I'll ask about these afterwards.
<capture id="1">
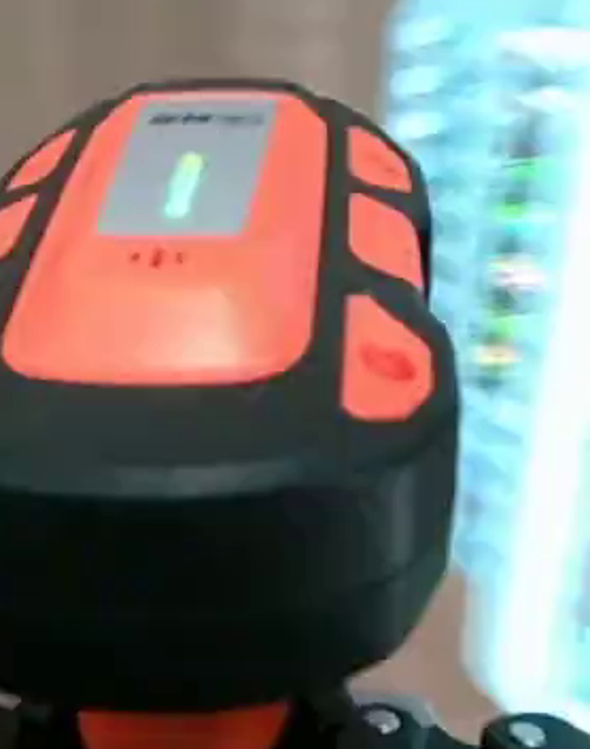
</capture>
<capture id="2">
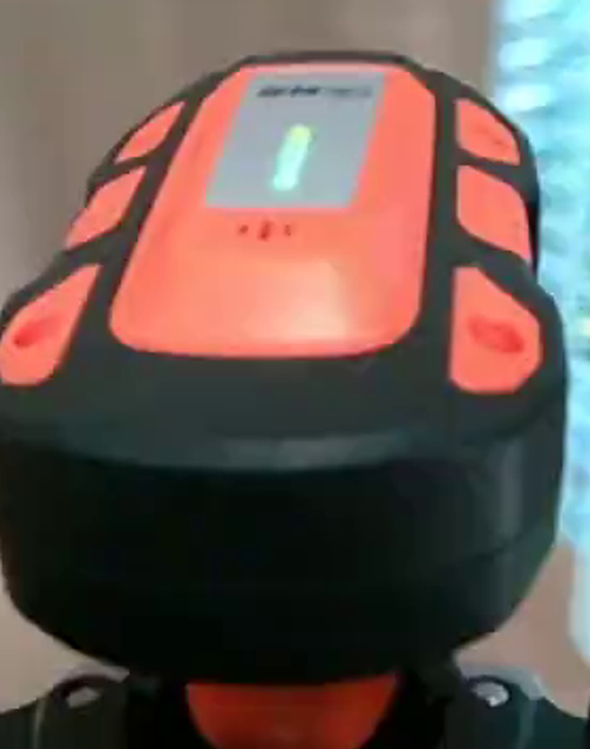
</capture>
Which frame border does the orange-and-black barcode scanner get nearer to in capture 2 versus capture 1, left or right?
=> right
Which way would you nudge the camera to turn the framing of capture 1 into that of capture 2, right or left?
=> left
